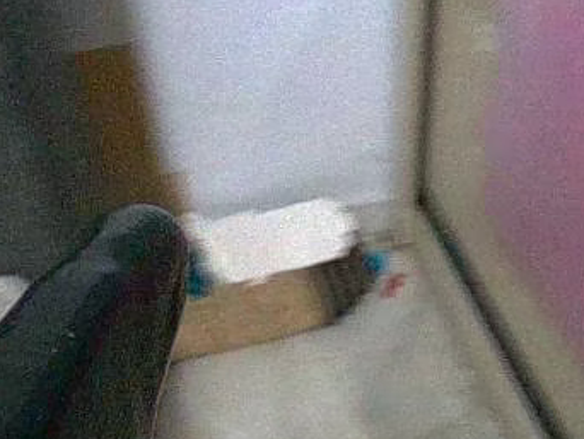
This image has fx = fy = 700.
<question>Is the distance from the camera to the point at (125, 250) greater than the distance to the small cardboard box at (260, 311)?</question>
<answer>No</answer>
